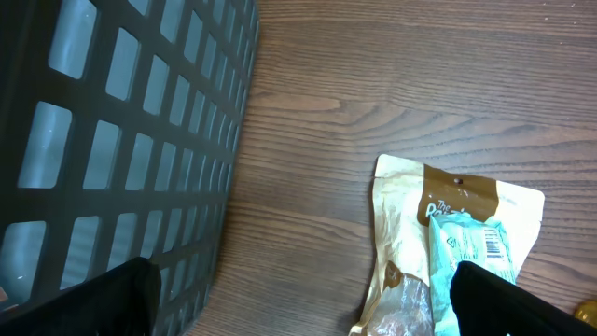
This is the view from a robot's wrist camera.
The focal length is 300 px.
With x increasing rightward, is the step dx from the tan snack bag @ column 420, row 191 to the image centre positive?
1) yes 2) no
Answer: 2
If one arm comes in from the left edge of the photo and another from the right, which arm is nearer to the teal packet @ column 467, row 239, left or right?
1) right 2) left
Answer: 1
